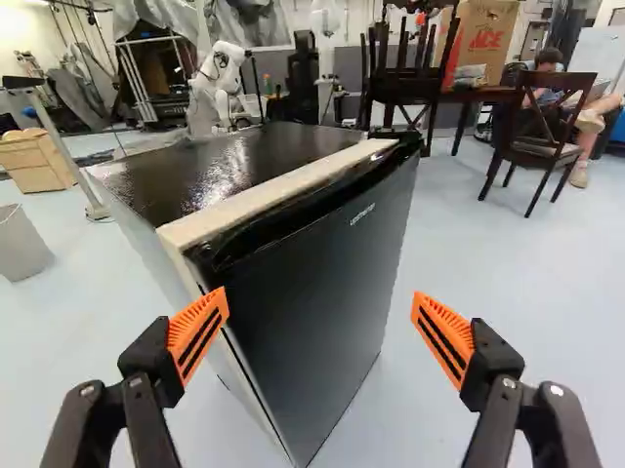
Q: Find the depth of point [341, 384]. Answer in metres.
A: 0.626 metres
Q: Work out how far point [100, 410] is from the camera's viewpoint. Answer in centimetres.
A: 9.4 centimetres
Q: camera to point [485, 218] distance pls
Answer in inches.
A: 67.2 inches
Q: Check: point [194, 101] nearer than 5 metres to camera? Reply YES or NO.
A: YES
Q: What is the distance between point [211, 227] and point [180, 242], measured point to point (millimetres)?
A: 29 millimetres
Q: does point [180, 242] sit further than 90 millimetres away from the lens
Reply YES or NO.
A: YES
